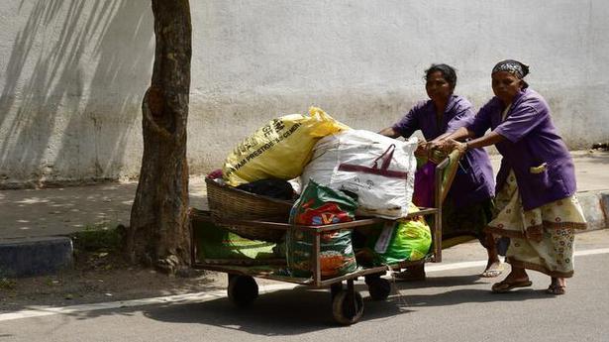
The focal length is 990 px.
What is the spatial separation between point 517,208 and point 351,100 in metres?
4.83

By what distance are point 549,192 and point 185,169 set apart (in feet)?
8.52

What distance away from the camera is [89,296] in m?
6.52

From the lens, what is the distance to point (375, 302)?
6438 millimetres

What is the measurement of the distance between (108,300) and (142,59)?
13.0 feet

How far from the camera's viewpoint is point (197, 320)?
5.89 metres

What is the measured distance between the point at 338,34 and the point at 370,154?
5.44 m

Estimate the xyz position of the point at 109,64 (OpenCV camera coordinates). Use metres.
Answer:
(-1.91, -1.04, 9.72)

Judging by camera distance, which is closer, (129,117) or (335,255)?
(335,255)

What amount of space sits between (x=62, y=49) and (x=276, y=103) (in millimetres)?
2433

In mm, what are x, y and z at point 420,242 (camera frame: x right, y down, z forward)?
(709, 437, 6074)

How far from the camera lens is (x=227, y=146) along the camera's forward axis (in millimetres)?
10562

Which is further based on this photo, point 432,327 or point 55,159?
point 55,159

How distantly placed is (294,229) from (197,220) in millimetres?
858

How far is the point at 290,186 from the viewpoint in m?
5.88

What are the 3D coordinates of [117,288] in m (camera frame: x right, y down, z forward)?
(-1.27, 0.80, 6.73)

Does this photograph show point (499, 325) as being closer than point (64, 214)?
Yes

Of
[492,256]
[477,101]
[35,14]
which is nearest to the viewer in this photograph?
[492,256]

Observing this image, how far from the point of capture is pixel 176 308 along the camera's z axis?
6.21 metres

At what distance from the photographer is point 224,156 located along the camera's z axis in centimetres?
1058

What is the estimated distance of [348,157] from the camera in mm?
5781

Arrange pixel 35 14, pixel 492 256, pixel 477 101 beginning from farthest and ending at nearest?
pixel 477 101 > pixel 35 14 > pixel 492 256

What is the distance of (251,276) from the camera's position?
19.4 feet
